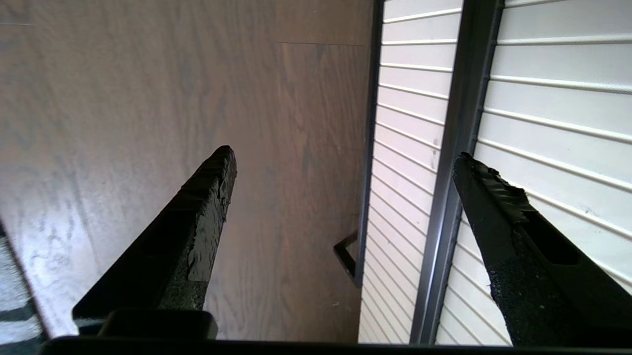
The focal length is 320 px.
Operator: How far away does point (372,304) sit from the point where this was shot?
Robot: Depth: 42 centimeters.
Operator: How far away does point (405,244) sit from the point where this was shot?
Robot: Depth: 33 centimeters.
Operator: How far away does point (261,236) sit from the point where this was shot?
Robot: Depth: 52 centimeters.
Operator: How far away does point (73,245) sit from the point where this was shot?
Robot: Depth: 43 centimeters.
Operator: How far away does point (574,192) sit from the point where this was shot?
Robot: Depth: 17 centimeters.
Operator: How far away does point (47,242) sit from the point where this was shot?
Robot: Depth: 42 centimeters.
